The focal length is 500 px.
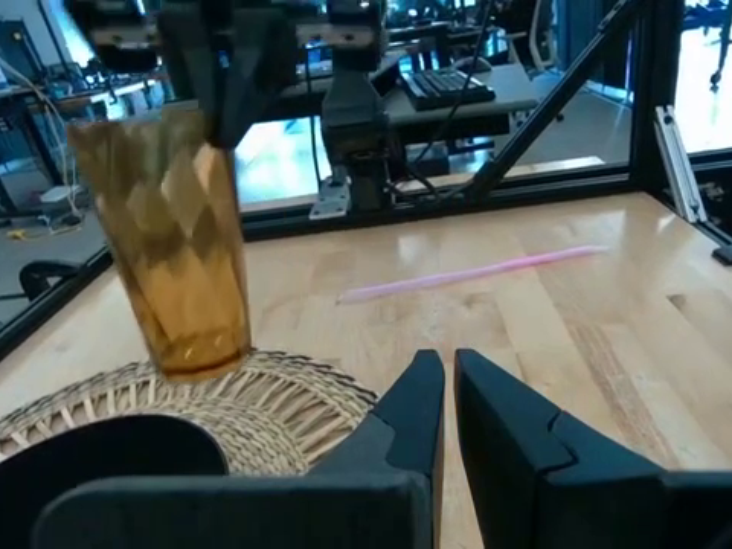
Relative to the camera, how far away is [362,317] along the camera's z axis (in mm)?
462

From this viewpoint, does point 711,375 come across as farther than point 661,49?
No

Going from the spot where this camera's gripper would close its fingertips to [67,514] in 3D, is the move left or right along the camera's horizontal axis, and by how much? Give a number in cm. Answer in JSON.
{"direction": "left", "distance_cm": 3.9}

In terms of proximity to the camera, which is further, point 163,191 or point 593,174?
point 593,174

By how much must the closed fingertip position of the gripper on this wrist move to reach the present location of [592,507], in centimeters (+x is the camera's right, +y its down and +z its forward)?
(0.4, 0.1, -6.4)

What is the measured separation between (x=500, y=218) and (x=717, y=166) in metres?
0.282

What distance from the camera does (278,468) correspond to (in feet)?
1.020

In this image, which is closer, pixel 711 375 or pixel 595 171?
pixel 711 375

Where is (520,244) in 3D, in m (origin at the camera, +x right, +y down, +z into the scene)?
(0.173, -0.033, 0.540)

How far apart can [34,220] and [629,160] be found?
15.229 ft

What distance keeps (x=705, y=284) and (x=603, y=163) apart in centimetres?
32.0

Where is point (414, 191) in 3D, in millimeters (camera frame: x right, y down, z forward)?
(67, -114, 677)

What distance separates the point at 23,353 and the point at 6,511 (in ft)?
0.978

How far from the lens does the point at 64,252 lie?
339.9 cm

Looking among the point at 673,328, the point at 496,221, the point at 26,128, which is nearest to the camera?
the point at 673,328

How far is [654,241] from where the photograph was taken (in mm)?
494

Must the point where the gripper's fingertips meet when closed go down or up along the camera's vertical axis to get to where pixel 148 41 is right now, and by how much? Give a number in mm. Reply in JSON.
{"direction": "up", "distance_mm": 166}

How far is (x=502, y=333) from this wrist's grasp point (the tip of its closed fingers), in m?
0.310

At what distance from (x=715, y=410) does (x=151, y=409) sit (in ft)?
1.300

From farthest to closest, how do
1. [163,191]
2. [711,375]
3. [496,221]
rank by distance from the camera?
[496,221] > [711,375] > [163,191]

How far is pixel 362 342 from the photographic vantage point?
1.400 feet

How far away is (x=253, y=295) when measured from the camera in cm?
54.4

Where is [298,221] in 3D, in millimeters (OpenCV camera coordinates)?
(-89, -70, 670)

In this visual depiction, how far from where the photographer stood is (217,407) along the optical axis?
14.84 inches

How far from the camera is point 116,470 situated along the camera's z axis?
0.288 metres

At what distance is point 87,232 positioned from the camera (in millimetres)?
3696

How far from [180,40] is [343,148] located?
13.99 inches
